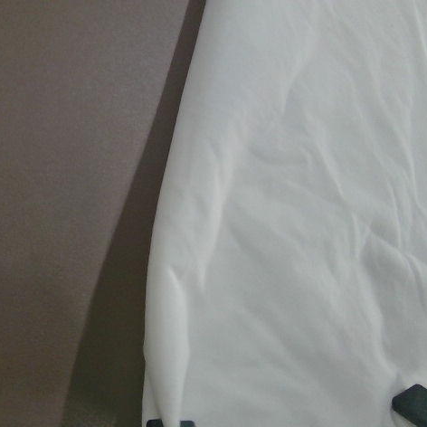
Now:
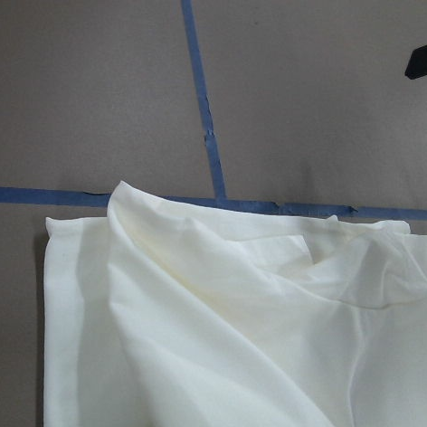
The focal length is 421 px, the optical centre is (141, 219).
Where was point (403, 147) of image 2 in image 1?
out of view
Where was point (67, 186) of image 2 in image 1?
out of view
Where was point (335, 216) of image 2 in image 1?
out of view
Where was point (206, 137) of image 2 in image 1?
out of view
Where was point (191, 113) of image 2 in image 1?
out of view
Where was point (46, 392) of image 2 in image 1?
[205, 67]
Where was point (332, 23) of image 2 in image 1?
out of view
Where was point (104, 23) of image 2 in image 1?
out of view
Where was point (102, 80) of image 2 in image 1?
out of view
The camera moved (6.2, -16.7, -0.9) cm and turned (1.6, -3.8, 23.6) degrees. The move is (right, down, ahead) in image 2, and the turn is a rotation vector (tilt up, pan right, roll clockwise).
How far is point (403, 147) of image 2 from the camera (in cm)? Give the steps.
Match in image 1: out of view, so can't triangulate
Depth by eye ≈ 41.6 cm
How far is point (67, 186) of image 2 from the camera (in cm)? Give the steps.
Match in image 1: out of view, so can't triangulate
Depth by eye ≈ 26.4 cm
